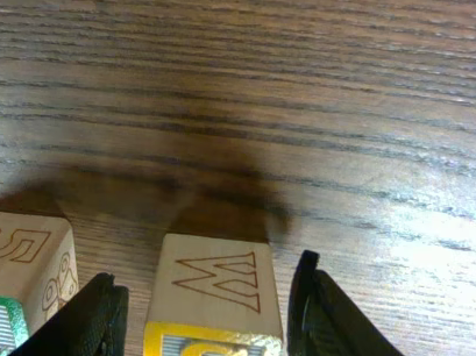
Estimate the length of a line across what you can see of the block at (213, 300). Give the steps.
True span: about 2.9 cm
Edge pixels: (151, 300), (277, 300)
Span in the image = 277 - 151 = 126 px
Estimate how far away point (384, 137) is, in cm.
8.9
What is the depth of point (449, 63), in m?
0.080
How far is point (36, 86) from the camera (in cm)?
9.2
